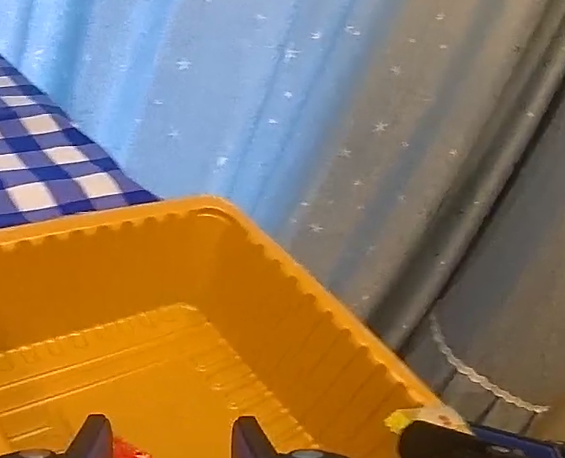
Query: Depth estimate for the red candy at column 132, row 456, please.
Result: That's 249 mm.
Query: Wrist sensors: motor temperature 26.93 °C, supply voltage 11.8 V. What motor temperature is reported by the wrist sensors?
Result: The reported motor temperature is 26.93 °C.
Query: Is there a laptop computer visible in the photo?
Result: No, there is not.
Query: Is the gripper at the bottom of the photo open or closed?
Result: It is open.
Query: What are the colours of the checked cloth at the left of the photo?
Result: The checked cloth is blue and white.
Query: I want to know how far point column 338, row 67 is from the camera.
Result: Approximately 981 mm.
Query: What's the camera's distance to the orange plastic tray at column 64, row 241?
Result: That's 289 mm.
